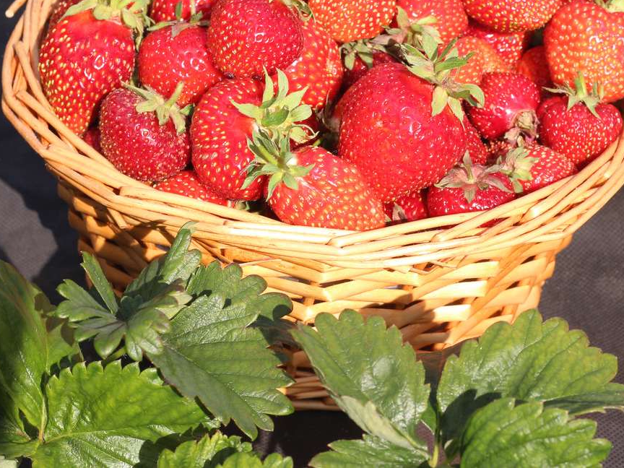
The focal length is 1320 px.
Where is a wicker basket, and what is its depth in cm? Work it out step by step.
Pixel: (317, 260)
Opposite edges: (7, 116), (548, 269)
Size in pixels = sqrt((548 - 7)^2 + (269 - 116)^2) = 562 px
Real size: about 19.9 cm
Depth = focal length * real size / size in pixels = 1320 * 19.9 / 562 = 46.7 cm
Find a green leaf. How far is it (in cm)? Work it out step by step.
Pixel: (523, 369)
Opposite edges: (440, 382), (612, 356)
Size in pixels = sqrt((612 - 440)^2 + (382 - 356)^2) = 174 px
Real size: about 5.3 cm
Depth = focal length * real size / size in pixels = 1320 * 5.3 / 174 = 40.2 cm
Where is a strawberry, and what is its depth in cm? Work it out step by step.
Pixel: (406, 121)
Opposite edges: (373, 188), (439, 53)
Size in pixels = sqrt((439 - 373)^2 + (188 - 53)^2) = 150 px
Real size: about 5.3 cm
Depth = focal length * real size / size in pixels = 1320 * 5.3 / 150 = 46.6 cm
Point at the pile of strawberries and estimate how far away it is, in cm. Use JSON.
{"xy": [344, 55], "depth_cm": 52.3}
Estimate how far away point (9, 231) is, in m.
0.595
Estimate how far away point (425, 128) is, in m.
0.461
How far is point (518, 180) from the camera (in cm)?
48.9
